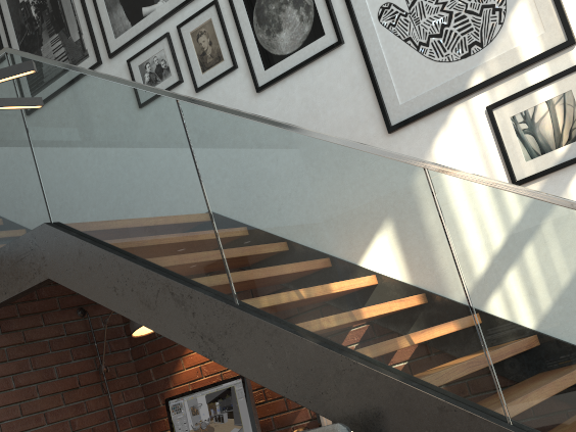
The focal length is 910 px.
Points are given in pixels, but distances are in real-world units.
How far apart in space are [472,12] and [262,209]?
58.7 inches

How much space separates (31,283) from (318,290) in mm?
1794

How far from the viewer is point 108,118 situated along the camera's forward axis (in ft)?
13.9

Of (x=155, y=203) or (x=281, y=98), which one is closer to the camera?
(x=155, y=203)

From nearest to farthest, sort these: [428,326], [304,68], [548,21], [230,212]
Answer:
1. [428,326]
2. [230,212]
3. [548,21]
4. [304,68]

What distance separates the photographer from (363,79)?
15.5ft

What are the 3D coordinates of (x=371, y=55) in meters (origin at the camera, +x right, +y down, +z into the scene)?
(0.43, -0.83, 4.67)

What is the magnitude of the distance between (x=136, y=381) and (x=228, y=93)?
2.01 meters

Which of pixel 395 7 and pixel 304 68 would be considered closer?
pixel 395 7

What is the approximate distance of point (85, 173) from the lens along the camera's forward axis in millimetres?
4380

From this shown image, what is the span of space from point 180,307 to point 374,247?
103 cm

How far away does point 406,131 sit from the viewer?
180 inches

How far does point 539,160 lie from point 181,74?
93.5 inches

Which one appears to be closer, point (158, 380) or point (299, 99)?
point (299, 99)

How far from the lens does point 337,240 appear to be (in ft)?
11.4

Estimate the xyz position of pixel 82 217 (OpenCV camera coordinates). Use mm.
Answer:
(-997, 5, 4412)

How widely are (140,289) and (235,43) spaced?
1.80m

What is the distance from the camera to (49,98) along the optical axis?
452cm

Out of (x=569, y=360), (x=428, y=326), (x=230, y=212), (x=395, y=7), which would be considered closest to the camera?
(x=569, y=360)

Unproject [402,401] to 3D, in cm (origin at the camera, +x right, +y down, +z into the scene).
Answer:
(42, 67, 327)

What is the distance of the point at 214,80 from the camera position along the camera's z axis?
5365mm

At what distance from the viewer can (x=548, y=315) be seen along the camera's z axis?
2947mm

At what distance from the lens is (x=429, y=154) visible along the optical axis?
4509 mm
